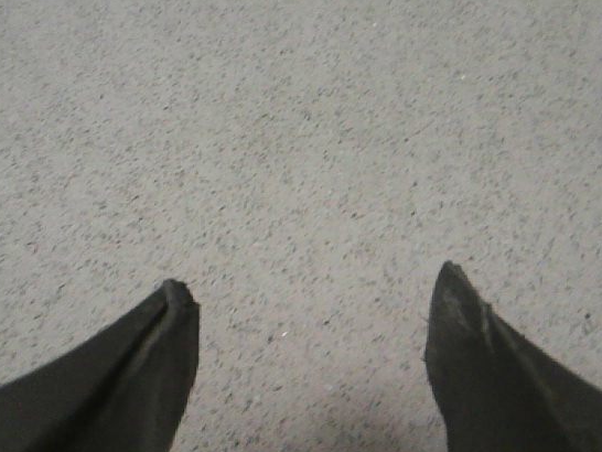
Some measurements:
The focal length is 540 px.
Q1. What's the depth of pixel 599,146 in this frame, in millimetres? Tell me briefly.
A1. Pixel 599,146 sits about 311 millimeters away.

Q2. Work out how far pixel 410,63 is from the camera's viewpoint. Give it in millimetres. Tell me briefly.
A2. Approximately 363 millimeters.

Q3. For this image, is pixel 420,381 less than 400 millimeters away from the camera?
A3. Yes.

